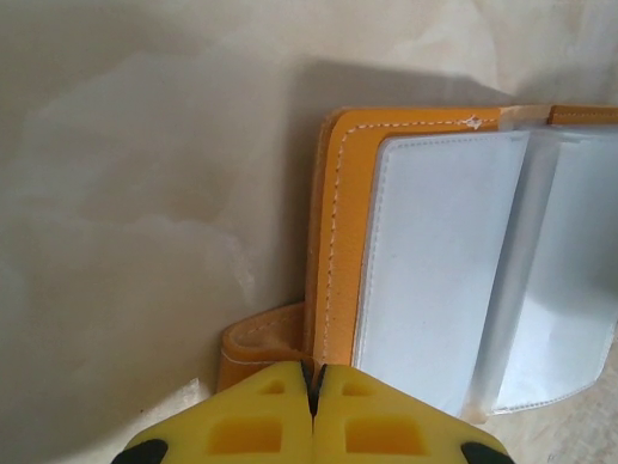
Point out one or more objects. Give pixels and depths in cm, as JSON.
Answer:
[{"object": "table", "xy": [115, 168], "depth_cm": 7.1}]

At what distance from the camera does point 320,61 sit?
0.088 m

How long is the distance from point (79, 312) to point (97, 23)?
0.044 metres

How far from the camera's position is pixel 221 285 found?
91mm

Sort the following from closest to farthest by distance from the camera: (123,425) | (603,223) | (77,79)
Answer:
(77,79) < (123,425) < (603,223)

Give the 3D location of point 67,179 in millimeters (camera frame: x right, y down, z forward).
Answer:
(-35, -8, 67)

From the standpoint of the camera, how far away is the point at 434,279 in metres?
0.116

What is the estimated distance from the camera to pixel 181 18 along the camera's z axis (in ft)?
0.229

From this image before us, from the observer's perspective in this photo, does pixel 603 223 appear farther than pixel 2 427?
Yes

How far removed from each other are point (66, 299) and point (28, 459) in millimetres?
29

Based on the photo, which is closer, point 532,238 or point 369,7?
point 369,7

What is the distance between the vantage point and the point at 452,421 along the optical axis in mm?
69

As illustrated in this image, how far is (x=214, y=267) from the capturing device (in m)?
0.089

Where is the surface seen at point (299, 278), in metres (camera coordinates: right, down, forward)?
(-0.002, 0.010, 0.104)

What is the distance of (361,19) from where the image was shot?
0.299ft

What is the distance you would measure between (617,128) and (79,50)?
163mm

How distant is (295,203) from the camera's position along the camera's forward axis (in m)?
0.096

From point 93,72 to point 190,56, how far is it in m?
0.015
